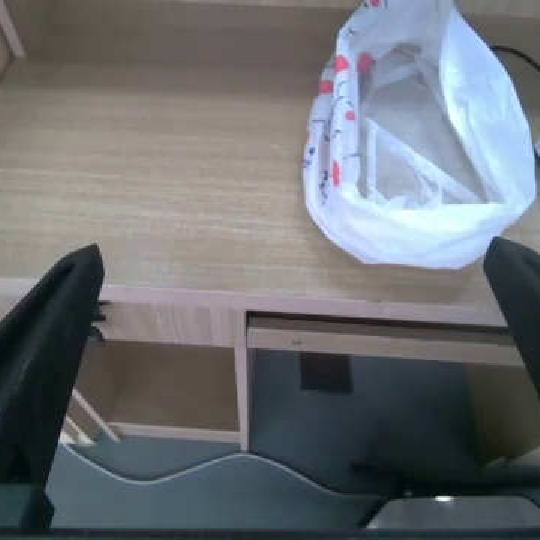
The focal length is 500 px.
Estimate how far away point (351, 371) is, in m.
1.10
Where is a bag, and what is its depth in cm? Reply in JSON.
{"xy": [417, 159], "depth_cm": 49.9}
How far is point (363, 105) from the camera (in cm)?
54.7
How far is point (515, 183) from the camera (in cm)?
40.9
